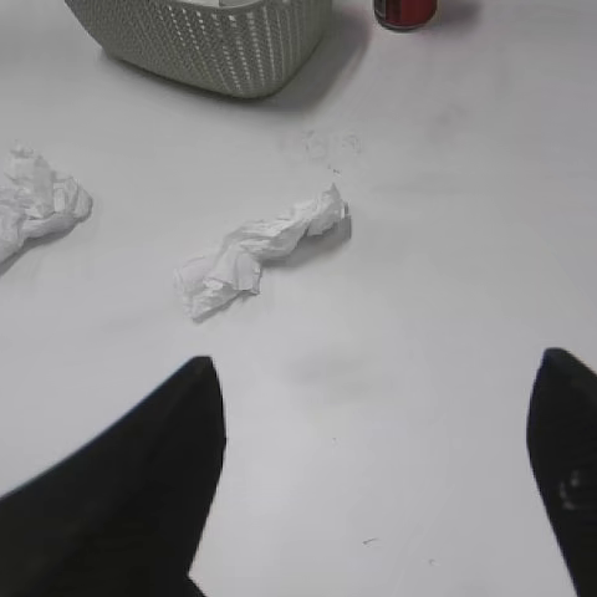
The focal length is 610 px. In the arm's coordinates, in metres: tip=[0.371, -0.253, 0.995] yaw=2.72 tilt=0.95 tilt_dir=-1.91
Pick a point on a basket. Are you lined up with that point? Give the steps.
Basket: pixel (208, 37)
Going straight down, the gripper lands at: (422, 538)
Error right in the image ≈ -0.128 m
Error up in the image ≈ 0.313 m
Image right, in the arm's axes = (cos(yaw), sin(yaw)) = (cos(2.72), sin(2.72)) = (-0.912, 0.409)
Image up, in the arm's axes = (-sin(yaw), cos(yaw)) = (-0.409, -0.912)
Move = error right · image right + error up · image up = -0.128 · (-0.912, 0.409) + 0.313 · (-0.409, -0.912) = (-0.011, -0.338) m
Target = tip + move = (0.371, -0.253) + (-0.011, -0.338) = (0.360, -0.591) m
Distance to move = √((-0.011)² + (-0.338)²) = 0.338 m
Lined up (within 0.02 m)? 0.338 ≥ 0.02, so no
